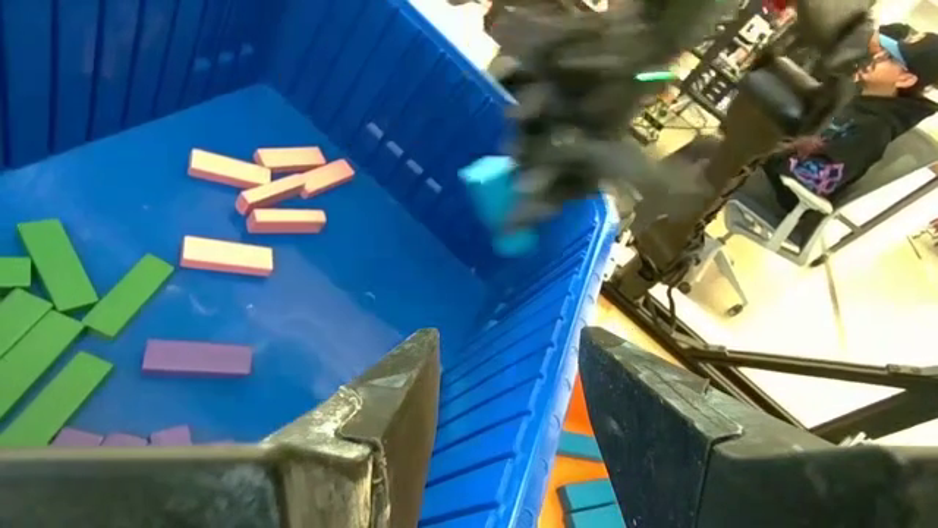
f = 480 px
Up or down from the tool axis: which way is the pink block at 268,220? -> down
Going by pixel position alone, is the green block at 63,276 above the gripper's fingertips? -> yes
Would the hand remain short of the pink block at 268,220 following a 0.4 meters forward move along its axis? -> no
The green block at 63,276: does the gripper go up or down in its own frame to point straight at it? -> down
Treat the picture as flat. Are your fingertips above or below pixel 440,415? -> above
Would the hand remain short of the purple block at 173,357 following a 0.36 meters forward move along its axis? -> no
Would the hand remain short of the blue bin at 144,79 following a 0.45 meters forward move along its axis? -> no
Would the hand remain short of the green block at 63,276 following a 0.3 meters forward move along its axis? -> no
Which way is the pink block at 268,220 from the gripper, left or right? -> left
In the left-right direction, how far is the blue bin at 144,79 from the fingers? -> 25.2 centimeters to the left
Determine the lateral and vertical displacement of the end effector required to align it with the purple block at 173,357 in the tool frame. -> 19.1 centimeters to the left / 9.2 centimeters down
